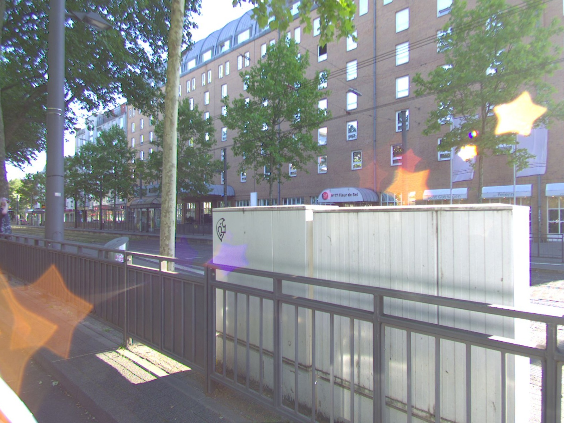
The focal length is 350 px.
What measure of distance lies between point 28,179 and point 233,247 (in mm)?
66674

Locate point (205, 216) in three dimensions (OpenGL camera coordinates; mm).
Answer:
(-10090, -689, -45938)

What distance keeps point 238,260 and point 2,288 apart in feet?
25.3

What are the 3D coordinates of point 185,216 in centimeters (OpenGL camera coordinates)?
(-1431, -67, -5182)

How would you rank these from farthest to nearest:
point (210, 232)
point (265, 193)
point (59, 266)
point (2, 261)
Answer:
point (265, 193), point (2, 261), point (59, 266), point (210, 232)

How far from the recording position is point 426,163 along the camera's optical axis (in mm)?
28172

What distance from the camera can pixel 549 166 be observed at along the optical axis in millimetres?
23002

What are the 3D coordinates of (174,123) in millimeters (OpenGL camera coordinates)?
(-1292, 1029, -4188)

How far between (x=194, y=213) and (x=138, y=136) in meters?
22.1

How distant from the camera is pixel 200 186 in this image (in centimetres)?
2927

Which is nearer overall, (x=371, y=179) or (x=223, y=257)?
(x=223, y=257)

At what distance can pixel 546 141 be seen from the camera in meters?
19.5

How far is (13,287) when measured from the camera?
687cm

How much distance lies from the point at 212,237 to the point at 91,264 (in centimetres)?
881

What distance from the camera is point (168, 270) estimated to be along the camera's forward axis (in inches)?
373

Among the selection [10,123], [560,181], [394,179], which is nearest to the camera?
[10,123]

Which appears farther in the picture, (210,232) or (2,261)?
(2,261)

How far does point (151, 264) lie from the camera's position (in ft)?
34.0

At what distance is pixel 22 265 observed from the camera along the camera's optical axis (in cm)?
660

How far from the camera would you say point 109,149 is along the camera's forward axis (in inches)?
1505

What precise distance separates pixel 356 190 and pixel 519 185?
11103 millimetres

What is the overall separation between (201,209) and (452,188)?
109 feet

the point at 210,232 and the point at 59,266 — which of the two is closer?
the point at 210,232
